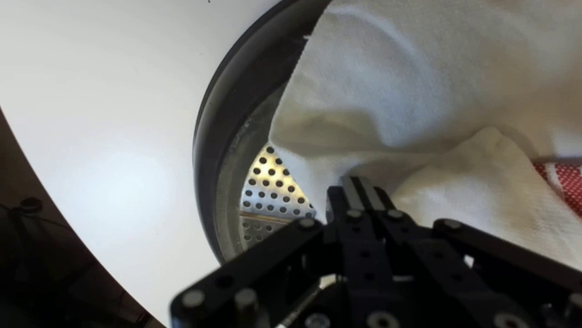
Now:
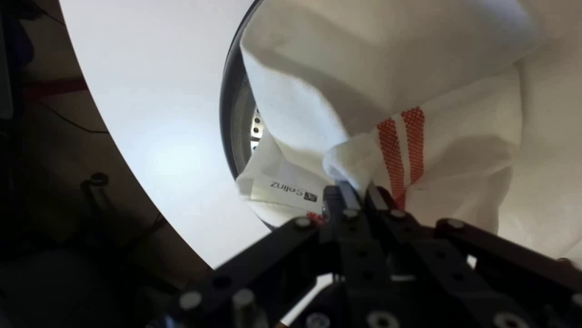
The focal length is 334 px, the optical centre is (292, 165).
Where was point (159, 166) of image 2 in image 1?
[113, 228]
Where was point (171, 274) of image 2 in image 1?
[121, 305]
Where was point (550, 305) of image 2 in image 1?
on the gripper
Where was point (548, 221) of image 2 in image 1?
hidden
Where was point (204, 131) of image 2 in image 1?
[171, 189]
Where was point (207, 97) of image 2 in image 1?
[175, 150]
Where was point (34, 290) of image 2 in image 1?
out of view
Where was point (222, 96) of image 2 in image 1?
[199, 159]
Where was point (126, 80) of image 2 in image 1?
[67, 128]
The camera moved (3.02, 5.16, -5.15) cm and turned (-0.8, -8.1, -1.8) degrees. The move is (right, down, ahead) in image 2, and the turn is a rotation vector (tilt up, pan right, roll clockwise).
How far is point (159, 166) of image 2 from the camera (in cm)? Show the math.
Match in image 1: (113, 228)
Lens distortion: small
Corrected for the turn = (113, 228) rotated by (0.8, 8.1, 1.8) degrees = (169, 215)
Shift in y = 215 - 166 = 49 px
Pixels from centre = 215 - 165 = 50 px
Depth = (focal length * move down - pixels from centre * move ahead) / shift = (334 * 5.16 - 50 * (-5.15)) / 49 = (1723.44 - (-257.5)) / 49 = 1980.94 / 49 = 40.4 cm
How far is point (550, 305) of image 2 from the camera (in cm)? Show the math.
Match in image 1: it moves with the camera, so can't triangulate
Estimated depth ≈ 9.5 cm
